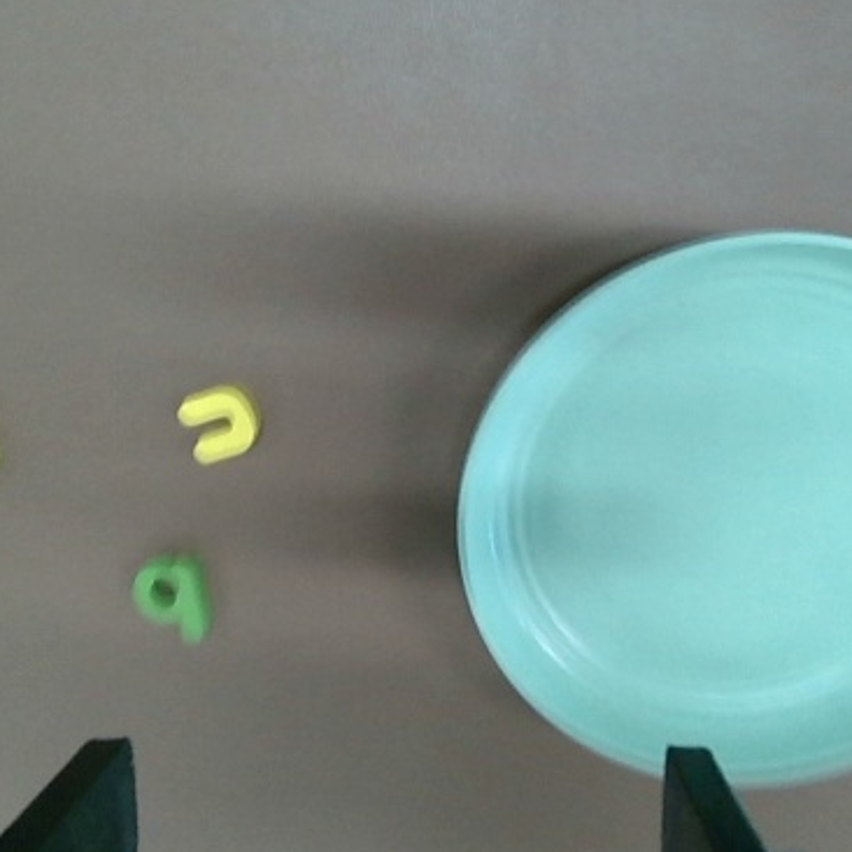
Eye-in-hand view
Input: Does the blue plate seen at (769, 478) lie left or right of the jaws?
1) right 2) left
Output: 1
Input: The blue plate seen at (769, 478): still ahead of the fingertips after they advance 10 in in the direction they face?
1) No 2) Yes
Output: 1
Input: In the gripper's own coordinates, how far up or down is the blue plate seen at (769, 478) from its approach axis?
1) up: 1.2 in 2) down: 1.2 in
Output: 1
